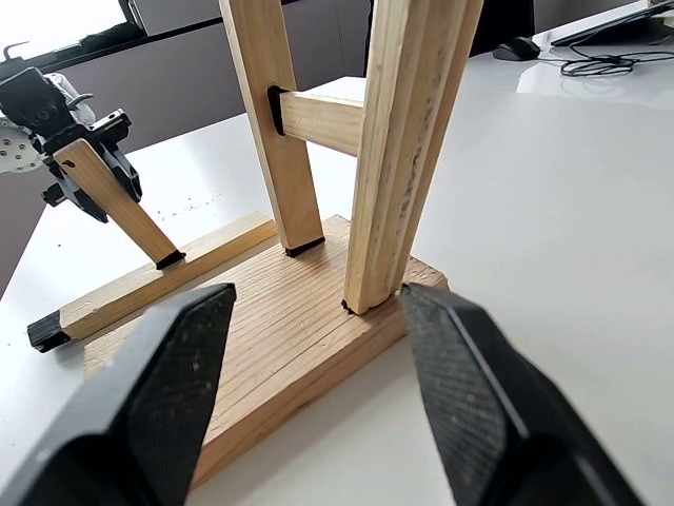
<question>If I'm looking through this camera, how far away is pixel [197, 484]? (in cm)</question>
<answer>about 17.2 centimetres</answer>
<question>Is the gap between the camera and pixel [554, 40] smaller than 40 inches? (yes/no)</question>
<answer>yes</answer>
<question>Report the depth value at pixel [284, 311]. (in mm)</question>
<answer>about 226 millimetres</answer>
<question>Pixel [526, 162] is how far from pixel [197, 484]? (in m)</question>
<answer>about 0.410 metres</answer>
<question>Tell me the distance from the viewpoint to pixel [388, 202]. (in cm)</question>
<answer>about 15.1 centimetres</answer>
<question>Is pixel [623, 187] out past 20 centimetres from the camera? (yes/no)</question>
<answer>yes</answer>
